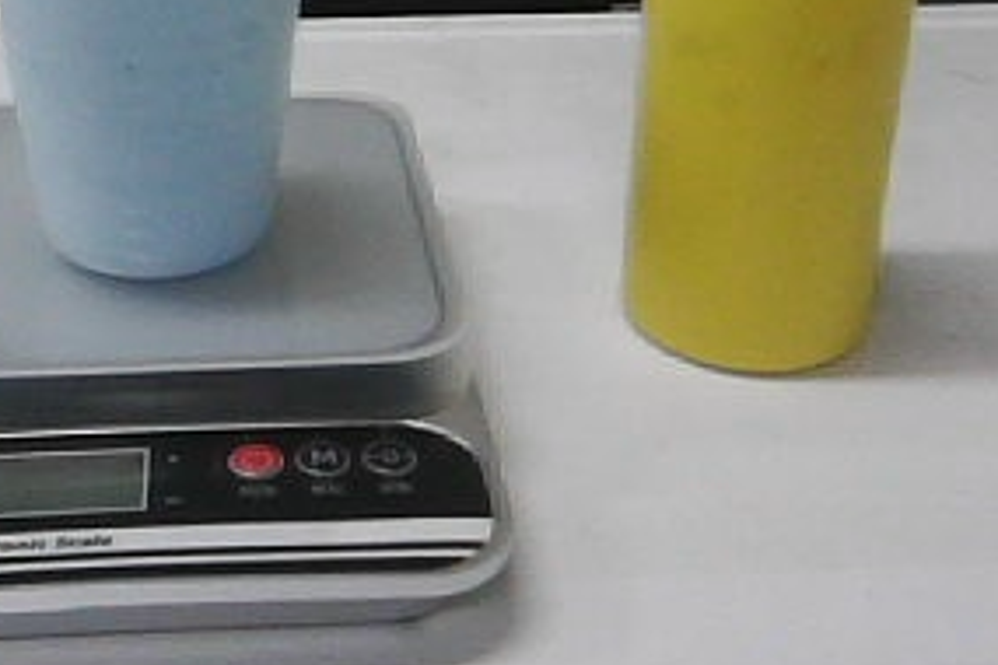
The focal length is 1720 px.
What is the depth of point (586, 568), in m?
0.369
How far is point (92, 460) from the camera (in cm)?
37.4
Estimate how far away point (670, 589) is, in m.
0.362
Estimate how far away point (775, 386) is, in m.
0.431
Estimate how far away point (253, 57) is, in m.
0.384
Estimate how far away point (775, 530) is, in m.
0.380
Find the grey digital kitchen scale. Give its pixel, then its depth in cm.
(33, 442), 37.7 cm
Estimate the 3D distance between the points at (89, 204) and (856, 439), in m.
0.190
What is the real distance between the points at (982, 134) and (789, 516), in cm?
23.1
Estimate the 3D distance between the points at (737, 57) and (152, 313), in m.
0.149
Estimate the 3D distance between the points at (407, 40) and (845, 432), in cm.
27.4
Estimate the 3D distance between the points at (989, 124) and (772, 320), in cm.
19.1
